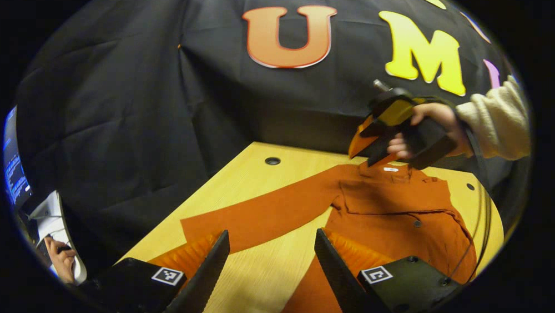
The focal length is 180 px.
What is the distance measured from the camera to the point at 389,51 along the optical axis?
36.2 cm

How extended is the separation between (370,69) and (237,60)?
0.429m

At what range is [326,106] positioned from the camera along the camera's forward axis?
519 mm

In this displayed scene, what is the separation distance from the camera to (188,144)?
648mm

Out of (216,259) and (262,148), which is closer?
(216,259)

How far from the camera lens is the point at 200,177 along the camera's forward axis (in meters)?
0.723

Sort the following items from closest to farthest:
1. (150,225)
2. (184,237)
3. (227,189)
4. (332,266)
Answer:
1. (332,266)
2. (184,237)
3. (227,189)
4. (150,225)

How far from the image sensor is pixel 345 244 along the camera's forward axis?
10.9cm

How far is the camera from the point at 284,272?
226 millimetres

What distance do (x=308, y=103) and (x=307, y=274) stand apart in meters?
0.510

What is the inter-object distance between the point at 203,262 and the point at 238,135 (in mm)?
654

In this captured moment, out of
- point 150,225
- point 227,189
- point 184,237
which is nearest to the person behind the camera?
point 184,237

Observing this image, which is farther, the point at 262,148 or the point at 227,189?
the point at 262,148

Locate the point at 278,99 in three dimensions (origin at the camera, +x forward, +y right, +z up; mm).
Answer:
(552, 3, 210)

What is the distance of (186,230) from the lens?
11.70 inches

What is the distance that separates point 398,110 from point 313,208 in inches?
11.27

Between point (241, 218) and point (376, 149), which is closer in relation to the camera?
point (241, 218)

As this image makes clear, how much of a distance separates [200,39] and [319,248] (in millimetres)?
747

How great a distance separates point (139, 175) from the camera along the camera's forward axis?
1.826 feet

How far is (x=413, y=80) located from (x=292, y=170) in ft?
1.686

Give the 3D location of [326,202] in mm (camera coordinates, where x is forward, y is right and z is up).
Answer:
(396, 117, -122)

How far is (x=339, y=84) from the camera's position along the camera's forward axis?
0.473 m

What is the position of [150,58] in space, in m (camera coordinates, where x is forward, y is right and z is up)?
(0.420, -0.455, 0.406)
